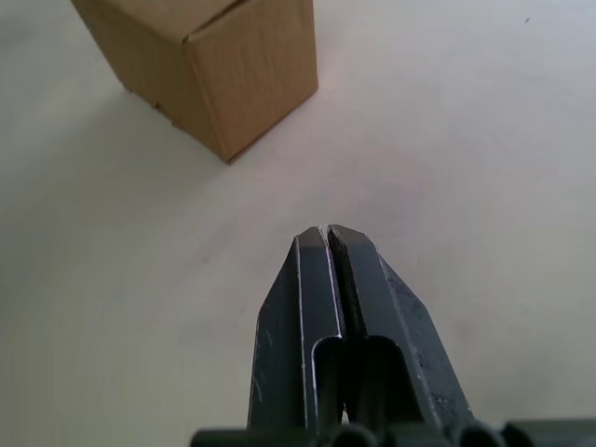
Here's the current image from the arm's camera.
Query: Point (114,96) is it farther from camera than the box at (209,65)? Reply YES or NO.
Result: YES
